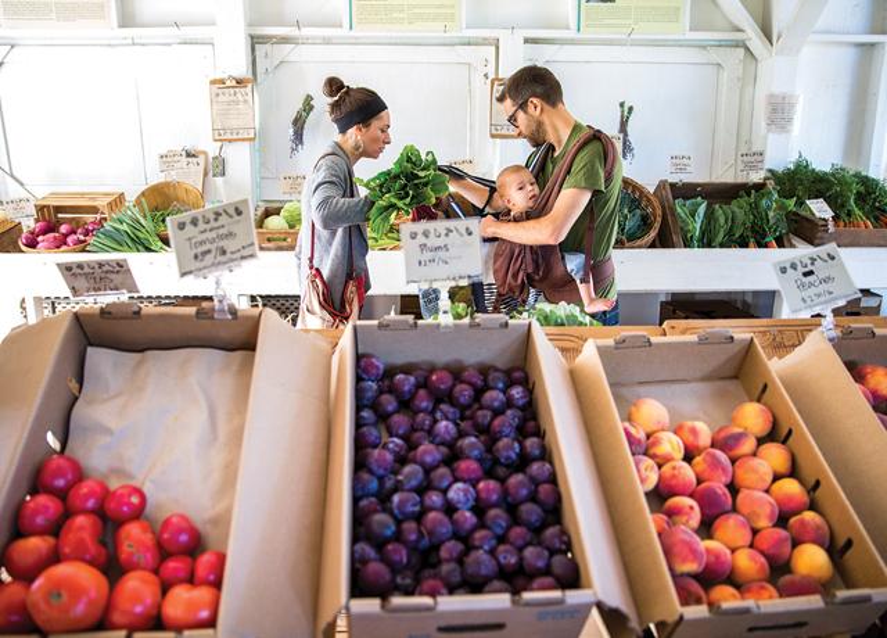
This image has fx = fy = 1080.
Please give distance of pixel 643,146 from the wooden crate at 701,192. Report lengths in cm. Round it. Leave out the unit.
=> 50
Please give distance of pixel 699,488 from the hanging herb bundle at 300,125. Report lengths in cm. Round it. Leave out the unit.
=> 298
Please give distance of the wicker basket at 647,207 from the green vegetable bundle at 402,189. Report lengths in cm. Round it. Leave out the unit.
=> 147
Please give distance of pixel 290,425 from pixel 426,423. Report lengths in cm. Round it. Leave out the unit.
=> 30
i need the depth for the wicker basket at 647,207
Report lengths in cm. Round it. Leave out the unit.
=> 440
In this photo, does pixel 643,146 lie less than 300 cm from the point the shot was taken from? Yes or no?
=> no
